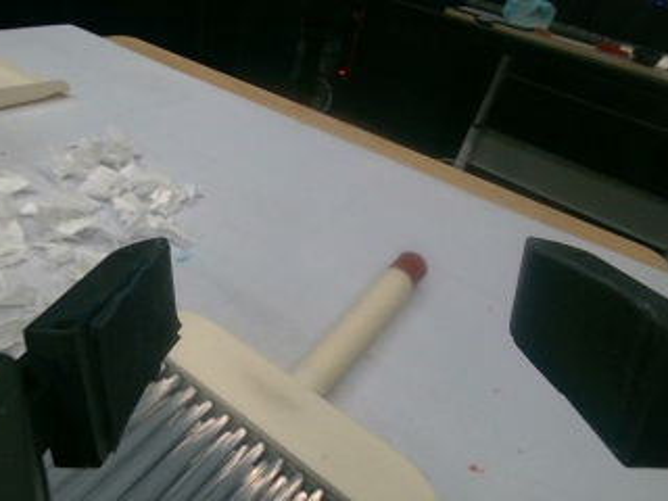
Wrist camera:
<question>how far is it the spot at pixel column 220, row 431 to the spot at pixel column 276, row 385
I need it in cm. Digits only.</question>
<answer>3.0</answer>
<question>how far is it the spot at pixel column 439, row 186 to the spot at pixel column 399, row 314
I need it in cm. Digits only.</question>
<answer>20.4</answer>
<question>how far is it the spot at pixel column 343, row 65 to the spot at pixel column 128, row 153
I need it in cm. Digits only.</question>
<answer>176.3</answer>
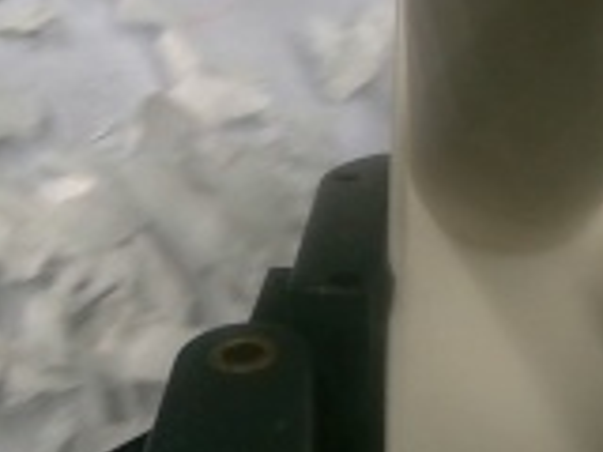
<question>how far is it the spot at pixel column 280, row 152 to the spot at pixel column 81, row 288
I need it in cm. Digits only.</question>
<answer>6.5</answer>
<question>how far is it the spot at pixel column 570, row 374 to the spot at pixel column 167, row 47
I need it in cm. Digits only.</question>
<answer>18.7</answer>
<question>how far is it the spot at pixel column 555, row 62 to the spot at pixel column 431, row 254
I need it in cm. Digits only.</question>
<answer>2.7</answer>
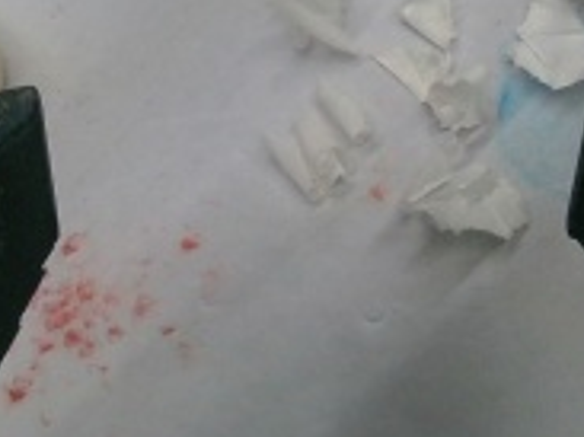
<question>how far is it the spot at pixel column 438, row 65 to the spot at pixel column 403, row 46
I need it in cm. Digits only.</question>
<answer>1.2</answer>
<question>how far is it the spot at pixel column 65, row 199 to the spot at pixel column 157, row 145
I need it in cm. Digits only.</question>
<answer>2.8</answer>
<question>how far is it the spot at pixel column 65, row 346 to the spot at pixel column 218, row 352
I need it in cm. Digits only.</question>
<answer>3.8</answer>
